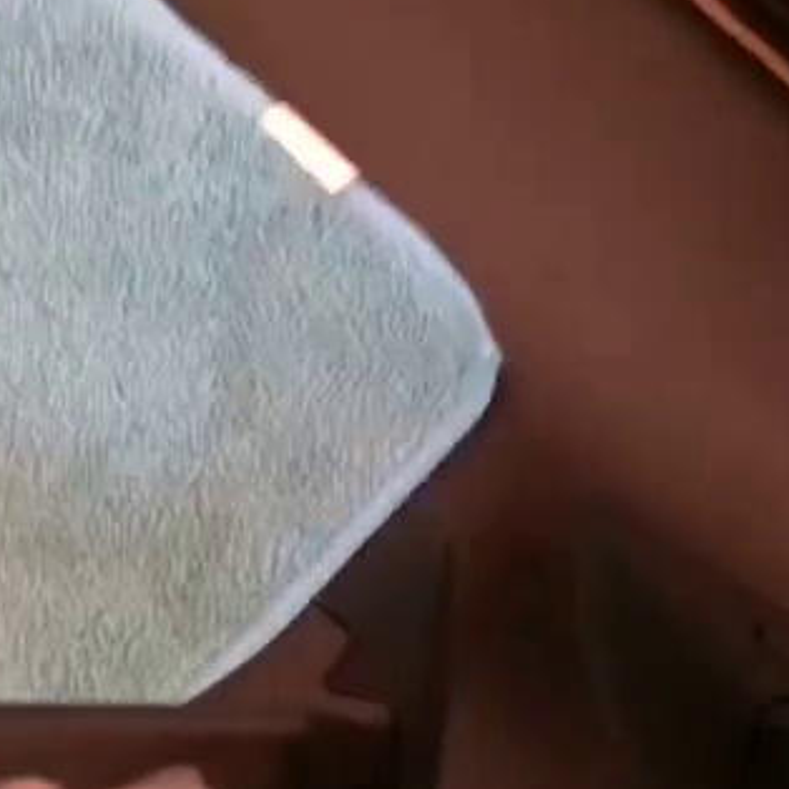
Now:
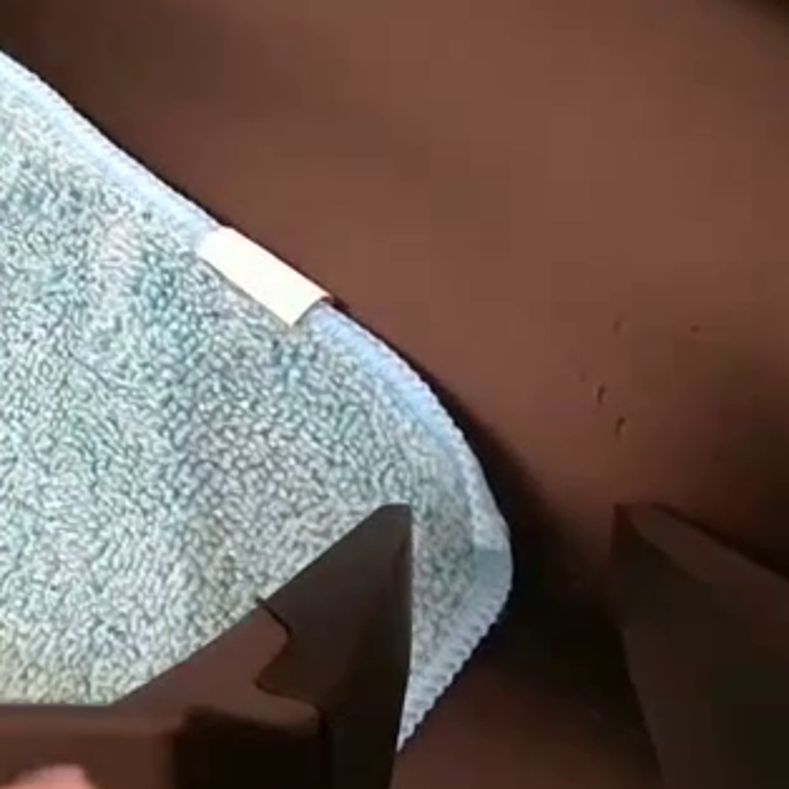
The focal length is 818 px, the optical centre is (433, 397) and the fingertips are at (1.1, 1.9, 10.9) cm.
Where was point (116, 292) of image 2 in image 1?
[170, 144]
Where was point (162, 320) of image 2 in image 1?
[213, 173]
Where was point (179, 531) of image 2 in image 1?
[211, 346]
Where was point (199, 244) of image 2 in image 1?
[260, 114]
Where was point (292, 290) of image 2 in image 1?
[336, 166]
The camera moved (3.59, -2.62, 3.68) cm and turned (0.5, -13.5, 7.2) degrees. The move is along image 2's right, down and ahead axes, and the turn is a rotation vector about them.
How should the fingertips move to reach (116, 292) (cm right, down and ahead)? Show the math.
Same point in image 1: (170, 144)
Lens distortion: small
With the camera's turn undone = (170, 144) rotated by (-0.5, 13.5, -7.2) degrees = (344, 185)
Parallax in x = 344 − 116 = 228 px
Pixels from centre = 344 − 433 = -89 px
Depth = (focal length × move right − pixels from centre × move ahead) / parallax = (818 × 3.59 − (-89) × 3.68) / 228 = (2936.62 − (-327.52)) / 228 = 3264.14 / 228 = 14.3 cm
Right of the camera = (x − centre x) × depth / focal length = (116 − 433) × 14.3 / 818 = -5.5 cm
Down from the camera = (y − centre y) × depth / focal length = (292 − 397) × 14.3 / 818 = -1.8 cm
Offset = (right, down, depth) − fingertips = (-5.5, -1.8, 14.3) − (1.1, 1.9, 10.9) = (-6.6, -3.7, 3.4) cm
Would closing now pinch that exact spot? no
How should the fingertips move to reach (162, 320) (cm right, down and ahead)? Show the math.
Same point in image 1: (213, 173)
Lens distortion: small
With the camera's turn undone = (213, 173) rotated by (-0.5, 13.5, -7.2) degrees = (386, 205)
Parallax in x = 386 − 162 = 224 px
Pixels from centre = 386 − 433 = -47 px
Depth = (focal length × move right − pixels from centre × move ahead) / parallax = (818 × 3.59 − (-47) × 3.68) / 224 = (2936.62 − (-172.96)) / 224 = 3109.58 / 224 = 13.9 cm
Right of the camera = (x − centre x) × depth / focal length = (162 − 433) × 13.9 / 818 = -4.6 cm
Down from the camera = (y − centre y) × depth / focal length = (320 − 397) × 13.9 / 818 = -1.3 cm
Offset = (right, down, depth) − fingertips = (-4.6, -1.3, 13.9) − (1.1, 1.9, 10.9) = (-5.7, -3.2, 3.0) cm
Would closing now pinch that exact spot? no
